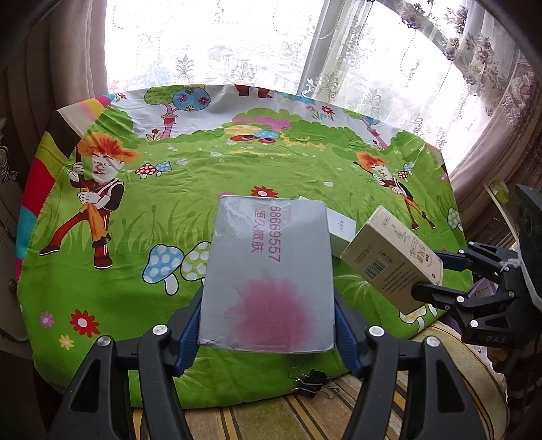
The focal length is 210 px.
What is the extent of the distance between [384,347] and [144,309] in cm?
20.4

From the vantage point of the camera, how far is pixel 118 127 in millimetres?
305

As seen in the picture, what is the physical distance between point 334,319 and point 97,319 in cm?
21.8

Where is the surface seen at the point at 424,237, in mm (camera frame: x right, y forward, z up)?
(315, 332, -7)

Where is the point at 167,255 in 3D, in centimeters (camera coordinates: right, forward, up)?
(-11.2, 21.7, -2.4)

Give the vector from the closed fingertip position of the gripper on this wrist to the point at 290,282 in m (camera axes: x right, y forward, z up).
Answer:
(0.011, -0.032, 0.012)

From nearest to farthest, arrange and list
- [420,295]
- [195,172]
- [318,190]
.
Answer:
[420,295]
[195,172]
[318,190]

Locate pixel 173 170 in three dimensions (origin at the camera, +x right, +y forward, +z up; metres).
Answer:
(-0.152, 0.304, 0.104)

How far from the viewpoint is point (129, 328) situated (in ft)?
0.518

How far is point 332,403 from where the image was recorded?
14.0 cm

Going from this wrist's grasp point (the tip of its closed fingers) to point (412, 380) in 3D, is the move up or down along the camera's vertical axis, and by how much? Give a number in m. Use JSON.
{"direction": "down", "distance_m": 0.025}

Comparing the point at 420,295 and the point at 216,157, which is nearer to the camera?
the point at 420,295

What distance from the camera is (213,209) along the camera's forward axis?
0.268m

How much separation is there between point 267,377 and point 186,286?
4.82 inches

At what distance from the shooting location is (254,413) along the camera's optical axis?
0.440 feet

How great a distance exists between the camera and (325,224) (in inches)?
4.53

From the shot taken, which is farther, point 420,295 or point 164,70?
point 164,70

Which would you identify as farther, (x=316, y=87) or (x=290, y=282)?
(x=316, y=87)

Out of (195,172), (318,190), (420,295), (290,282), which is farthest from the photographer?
(318,190)

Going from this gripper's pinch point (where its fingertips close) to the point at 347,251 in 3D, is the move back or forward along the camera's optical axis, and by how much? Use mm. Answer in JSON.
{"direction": "forward", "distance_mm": 57}

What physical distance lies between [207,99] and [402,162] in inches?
21.85

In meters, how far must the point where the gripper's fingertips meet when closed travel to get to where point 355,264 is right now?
0.103

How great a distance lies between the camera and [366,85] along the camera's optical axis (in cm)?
50.8

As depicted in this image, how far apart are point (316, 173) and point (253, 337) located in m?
0.339

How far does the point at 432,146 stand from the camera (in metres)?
0.404

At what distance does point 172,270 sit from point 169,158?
215mm

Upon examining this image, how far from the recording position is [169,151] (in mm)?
335
